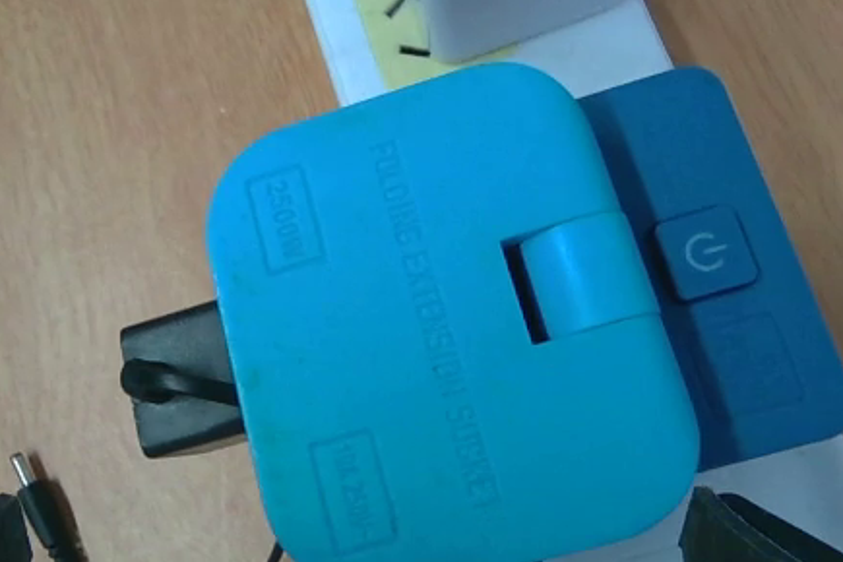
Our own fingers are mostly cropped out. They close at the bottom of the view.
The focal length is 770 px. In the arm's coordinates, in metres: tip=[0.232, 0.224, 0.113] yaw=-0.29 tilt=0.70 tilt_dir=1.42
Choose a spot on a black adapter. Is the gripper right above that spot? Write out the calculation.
Black adapter: at (175, 378)
Where the gripper would land: (352, 535)
Gap right in the image ≈ -0.032 m
Gap up in the image ≈ 0.022 m
Image right, in the arm's axes = (cos(yaw), sin(yaw)) = (cos(-0.29), sin(-0.29)) = (0.958, -0.286)
Image up, in the arm's axes = (-sin(yaw), cos(yaw)) = (0.286, 0.958)
Move = gap right · image right + gap up · image up = -0.032 · (0.958, -0.286) + 0.022 · (0.286, 0.958) = (-0.024, 0.030) m
Target = tip + move = (0.232, 0.224) + (-0.024, 0.030) = (0.208, 0.254) m
Distance to move = √((-0.024)² + 0.030²) = 0.038 m
Lined up (within 0.02 m)? 0.038 ≥ 0.02, so no
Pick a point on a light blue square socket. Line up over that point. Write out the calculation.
Light blue square socket: at (450, 330)
Where the gripper would land: (352, 535)
Gap right in the image ≈ 0.013 m
Gap up in the image ≈ 0.025 m
Image right, in the arm's axes = (cos(yaw), sin(yaw)) = (cos(-0.29), sin(-0.29)) = (0.958, -0.286)
Image up, in the arm's axes = (-sin(yaw), cos(yaw)) = (0.286, 0.958)
Move = gap right · image right + gap up · image up = 0.013 · (0.958, -0.286) + 0.025 · (0.286, 0.958) = (0.020, 0.020) m
Target = tip + move = (0.232, 0.224) + (0.020, 0.020) = (0.252, 0.244) m
Distance to move = √(0.020² + 0.020²) = 0.028 m
Lined up before the move (within 0.02 m)? 0.028 ≥ 0.02, so no
